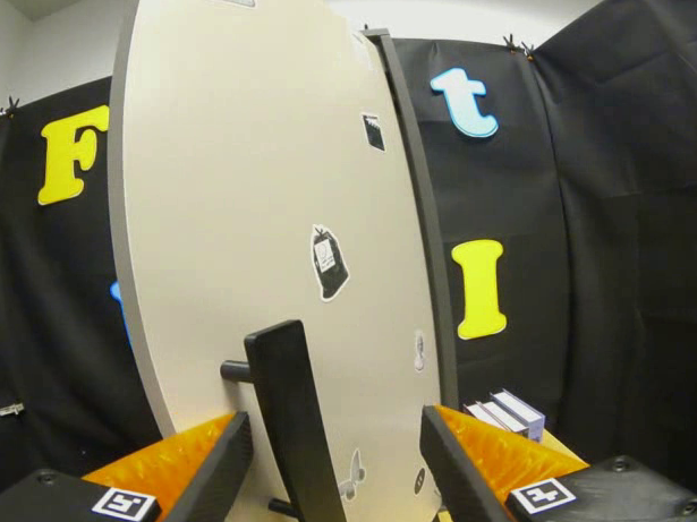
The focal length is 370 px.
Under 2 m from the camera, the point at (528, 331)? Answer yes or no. Yes
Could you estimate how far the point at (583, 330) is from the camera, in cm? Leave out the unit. 100
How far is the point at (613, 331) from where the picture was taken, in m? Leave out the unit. 0.89
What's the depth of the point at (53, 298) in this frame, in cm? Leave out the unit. 80
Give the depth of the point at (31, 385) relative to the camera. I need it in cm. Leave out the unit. 76
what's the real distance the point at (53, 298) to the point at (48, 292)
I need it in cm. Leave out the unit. 3
